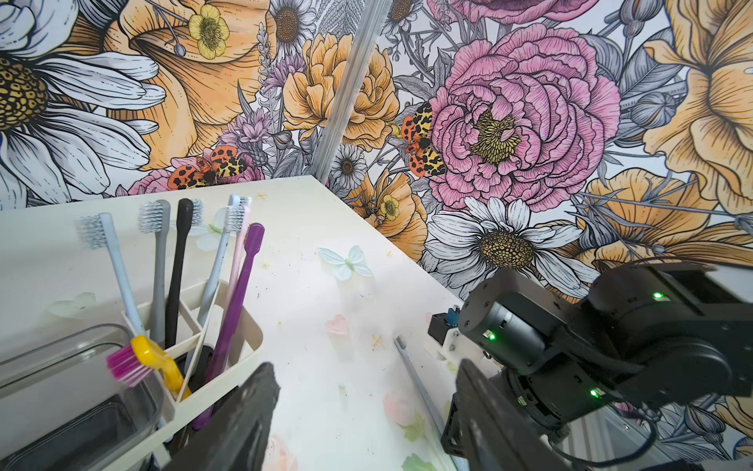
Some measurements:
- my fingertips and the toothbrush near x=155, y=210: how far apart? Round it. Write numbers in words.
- Seventeen centimetres.
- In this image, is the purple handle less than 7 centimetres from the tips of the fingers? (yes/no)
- No.
